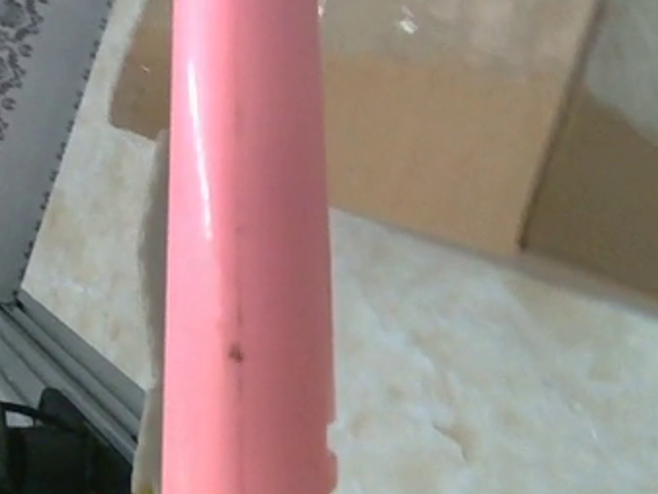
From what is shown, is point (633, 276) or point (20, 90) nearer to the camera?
point (633, 276)

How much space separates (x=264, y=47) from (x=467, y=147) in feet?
0.476

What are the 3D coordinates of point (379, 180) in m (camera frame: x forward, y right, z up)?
(0.219, 0.014, 0.019)

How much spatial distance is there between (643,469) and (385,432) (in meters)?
0.129

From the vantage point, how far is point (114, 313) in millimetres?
618

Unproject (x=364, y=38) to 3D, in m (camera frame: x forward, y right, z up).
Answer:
(0.235, 0.010, 0.063)

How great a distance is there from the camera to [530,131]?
189 mm

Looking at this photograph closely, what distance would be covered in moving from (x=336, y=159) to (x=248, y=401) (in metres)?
0.182

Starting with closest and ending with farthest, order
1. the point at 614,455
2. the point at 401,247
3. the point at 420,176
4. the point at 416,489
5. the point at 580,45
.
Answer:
the point at 580,45 < the point at 420,176 < the point at 614,455 < the point at 416,489 < the point at 401,247

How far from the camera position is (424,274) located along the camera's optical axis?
1.344 feet

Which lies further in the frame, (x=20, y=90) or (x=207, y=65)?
(x=20, y=90)

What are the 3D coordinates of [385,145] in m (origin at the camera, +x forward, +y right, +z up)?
(0.220, 0.015, 0.029)

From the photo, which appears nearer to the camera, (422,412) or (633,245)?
(633,245)

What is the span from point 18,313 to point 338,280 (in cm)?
47.3

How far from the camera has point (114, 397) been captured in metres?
0.596

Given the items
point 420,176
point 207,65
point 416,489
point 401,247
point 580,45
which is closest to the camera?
point 207,65

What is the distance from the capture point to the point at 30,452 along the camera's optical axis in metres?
0.537

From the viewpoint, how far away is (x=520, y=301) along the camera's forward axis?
1.212ft

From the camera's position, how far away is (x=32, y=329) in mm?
739

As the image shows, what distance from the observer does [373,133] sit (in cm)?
22.4

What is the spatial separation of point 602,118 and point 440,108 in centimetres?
4.0

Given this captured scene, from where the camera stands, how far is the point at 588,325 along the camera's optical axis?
34.4 cm

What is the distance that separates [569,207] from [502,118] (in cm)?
2.7
